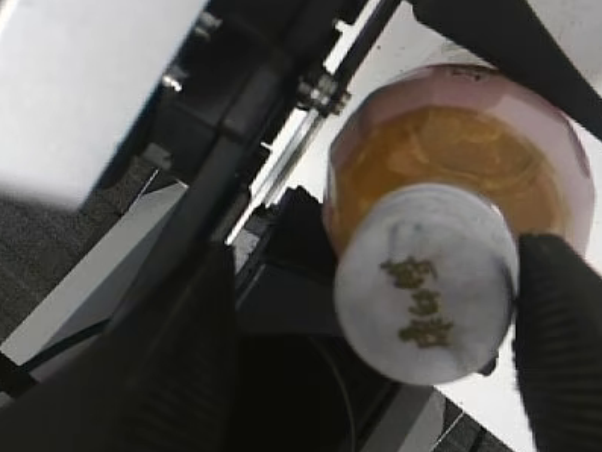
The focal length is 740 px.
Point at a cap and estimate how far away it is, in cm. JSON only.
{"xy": [426, 282], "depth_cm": 12.0}
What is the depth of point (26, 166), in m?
0.106
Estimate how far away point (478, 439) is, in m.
1.049
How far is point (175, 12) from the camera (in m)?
0.102
